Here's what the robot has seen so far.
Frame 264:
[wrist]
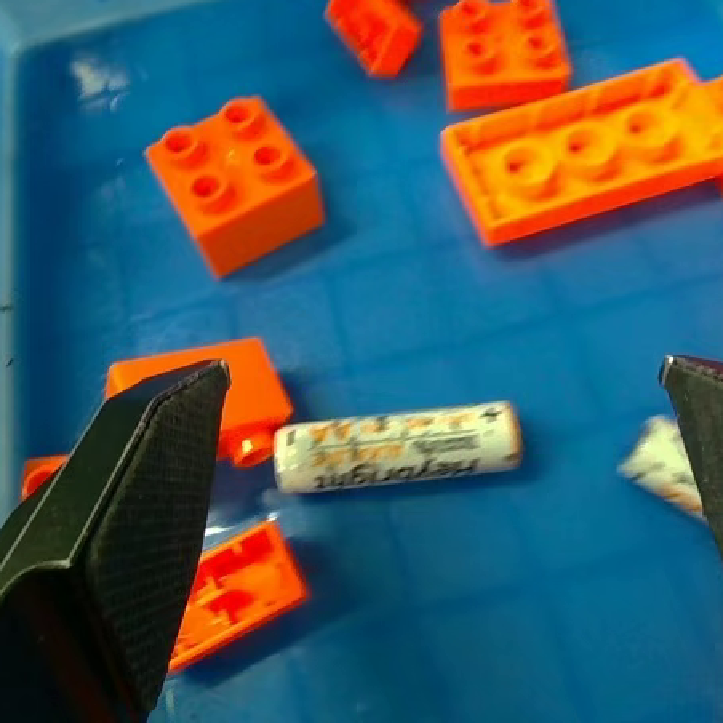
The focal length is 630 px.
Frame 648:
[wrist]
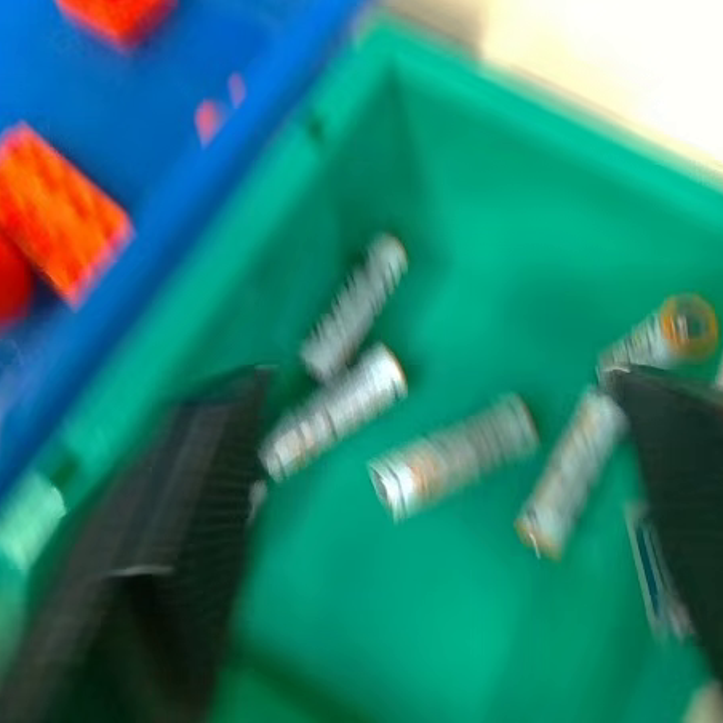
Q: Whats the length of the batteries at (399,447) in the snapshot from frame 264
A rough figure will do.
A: 2 in
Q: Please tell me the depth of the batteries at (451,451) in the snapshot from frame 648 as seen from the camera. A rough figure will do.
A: 7 in
